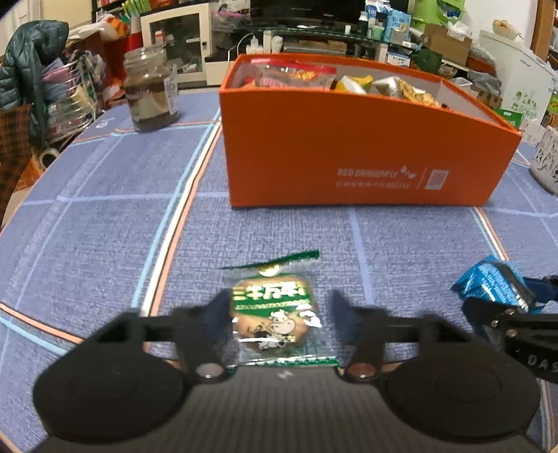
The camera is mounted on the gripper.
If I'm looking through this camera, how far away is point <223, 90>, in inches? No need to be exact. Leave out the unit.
6
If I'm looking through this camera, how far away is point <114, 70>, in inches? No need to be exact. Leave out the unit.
45
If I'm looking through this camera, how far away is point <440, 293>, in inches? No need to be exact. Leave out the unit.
7
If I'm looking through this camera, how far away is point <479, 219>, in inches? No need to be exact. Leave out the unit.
9
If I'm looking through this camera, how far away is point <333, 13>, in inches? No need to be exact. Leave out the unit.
47
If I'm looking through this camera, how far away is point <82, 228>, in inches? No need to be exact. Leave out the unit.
8
